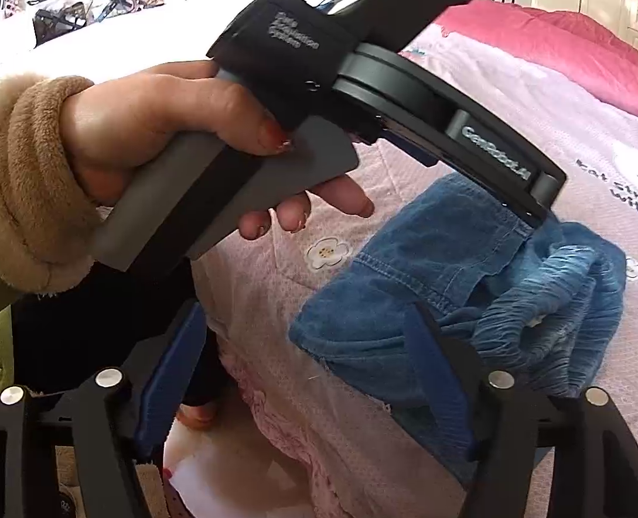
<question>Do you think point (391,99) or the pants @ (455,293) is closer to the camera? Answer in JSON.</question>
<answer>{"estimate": "point (391,99)"}</answer>
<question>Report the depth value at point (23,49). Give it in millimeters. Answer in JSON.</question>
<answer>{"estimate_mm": 741}</answer>
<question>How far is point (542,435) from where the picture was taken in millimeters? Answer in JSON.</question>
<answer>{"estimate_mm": 64}</answer>
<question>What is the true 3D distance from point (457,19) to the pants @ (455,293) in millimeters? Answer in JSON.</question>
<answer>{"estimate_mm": 971}</answer>
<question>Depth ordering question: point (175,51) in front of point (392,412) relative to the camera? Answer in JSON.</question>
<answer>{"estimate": false}</answer>
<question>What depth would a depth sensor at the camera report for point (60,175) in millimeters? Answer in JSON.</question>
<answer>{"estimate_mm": 117}</answer>
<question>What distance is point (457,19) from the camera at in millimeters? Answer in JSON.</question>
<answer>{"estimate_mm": 793}</answer>
